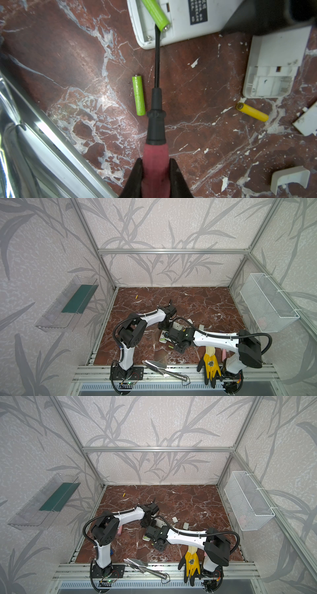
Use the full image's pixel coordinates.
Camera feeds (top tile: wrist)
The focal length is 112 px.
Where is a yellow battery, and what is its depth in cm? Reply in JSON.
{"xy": [251, 112], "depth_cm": 14.5}
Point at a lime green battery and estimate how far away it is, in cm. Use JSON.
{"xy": [155, 14], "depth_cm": 10.0}
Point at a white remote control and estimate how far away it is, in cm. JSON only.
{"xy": [181, 25], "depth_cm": 10.5}
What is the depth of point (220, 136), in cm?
16.0
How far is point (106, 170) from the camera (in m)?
0.16
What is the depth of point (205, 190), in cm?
18.4
